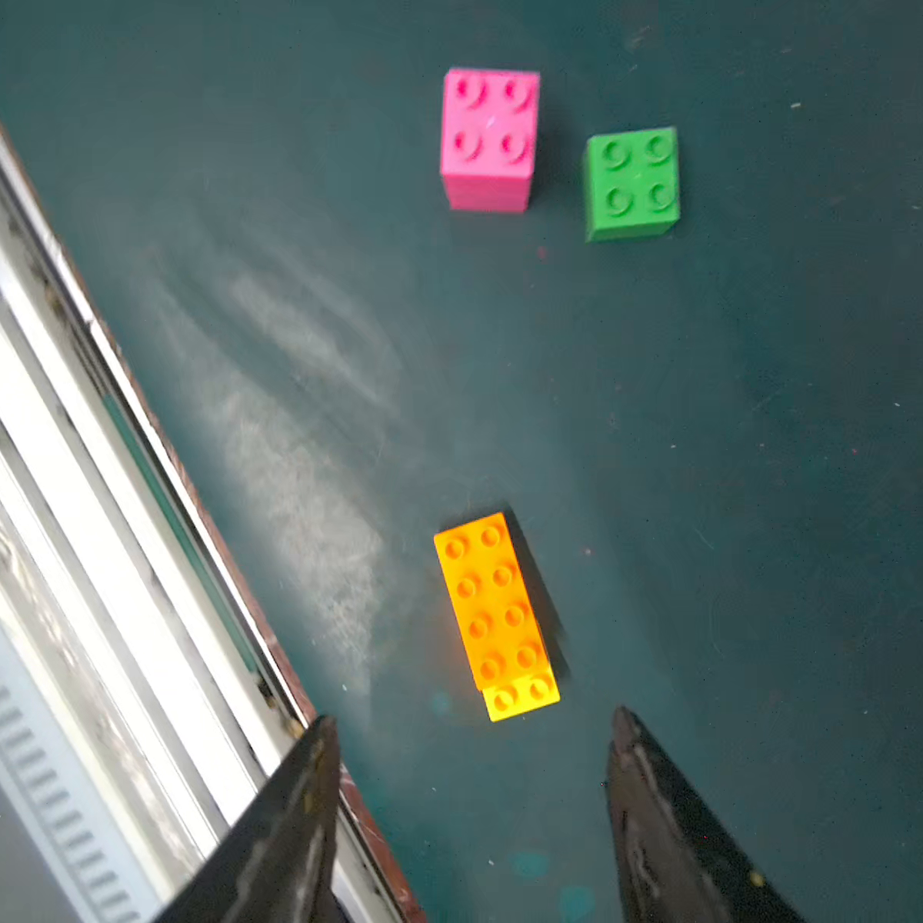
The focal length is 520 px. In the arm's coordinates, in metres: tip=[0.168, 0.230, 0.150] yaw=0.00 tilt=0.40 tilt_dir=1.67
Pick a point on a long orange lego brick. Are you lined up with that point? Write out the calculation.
Long orange lego brick: at (498, 626)
Where the gripper would land: (467, 562)
Gap right in the image ~ 0.014 m
Gap up in the image ~ -0.024 m
Image right, in the arm's axes = (cos(yaw), sin(yaw)) = (cos(0.00), sin(0.00)) = (1.000, 0.000)
Image up, in the arm's axes = (-sin(yaw), cos(yaw)) = (0.000, 1.000)
Move = gap right * image right + gap up * image up = 0.014 * (1.000, 0.000) + (-0.024) * (0.000, 1.000) = (0.014, -0.024) m
New position = tip + move = (0.168, 0.230) + (0.014, -0.024) = (0.182, 0.206) m
Length of the move = sqrt(0.014**2 + (-0.024)**2) = 0.028 m
Lined up (within 0.02 m)? 0.028 >= 0.02, so no
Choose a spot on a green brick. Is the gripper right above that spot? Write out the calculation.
Green brick: at (631, 161)
Where the gripper would land: (467, 562)
Gap right in the image ~ 0.061 m
Gap up in the image ~ 0.150 m
Image right, in the arm's axes = (cos(yaw), sin(yaw)) = (cos(0.00), sin(0.00)) = (1.000, 0.000)
Image up, in the arm's axes = (-sin(yaw), cos(yaw)) = (0.000, 1.000)
Move = gap right * image right + gap up * image up = 0.061 * (1.000, 0.000) + 0.150 * (0.000, 1.000) = (0.061, 0.150) m
New position = tip + move = (0.168, 0.230) + (0.061, 0.150) = (0.229, 0.380) m
Length of the move = sqrt(0.061**2 + 0.150**2) = 0.162 m
Lined up (within 0.02 m)? 0.162 >= 0.02, so no
